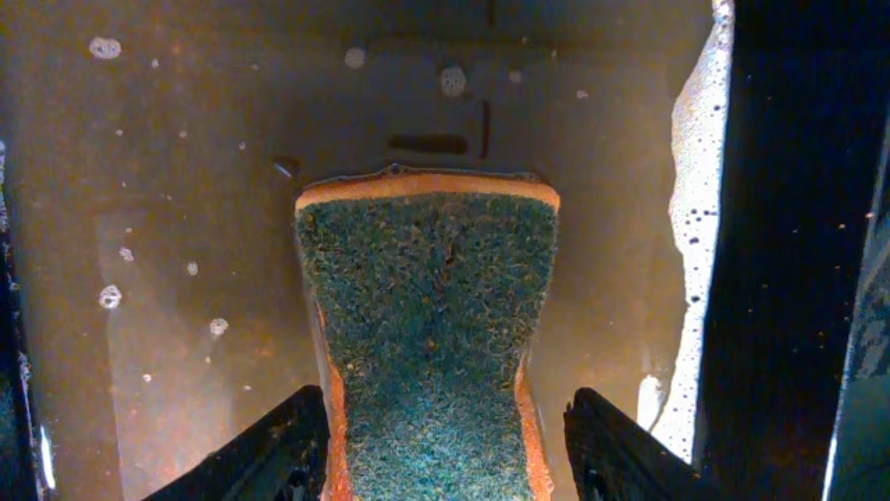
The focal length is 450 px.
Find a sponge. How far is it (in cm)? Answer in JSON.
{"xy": [431, 308], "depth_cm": 8.8}
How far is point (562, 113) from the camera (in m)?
0.110
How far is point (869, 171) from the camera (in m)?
0.082
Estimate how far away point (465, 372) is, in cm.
9.1
